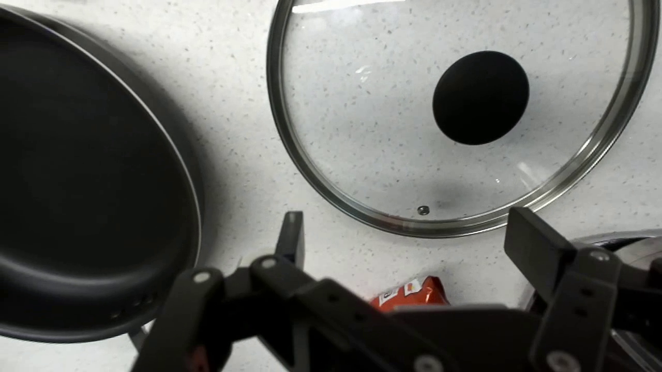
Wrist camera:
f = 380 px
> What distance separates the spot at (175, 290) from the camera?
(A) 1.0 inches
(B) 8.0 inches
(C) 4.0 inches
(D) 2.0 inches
(C)
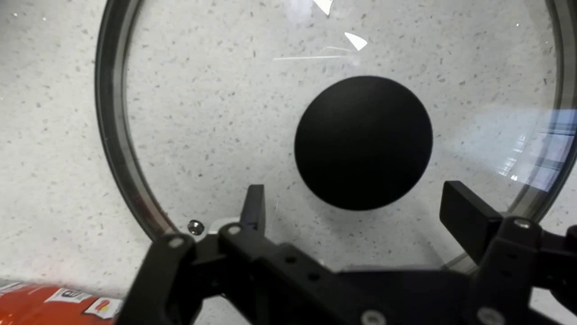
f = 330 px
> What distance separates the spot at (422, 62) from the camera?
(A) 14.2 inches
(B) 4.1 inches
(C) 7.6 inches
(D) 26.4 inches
(C)
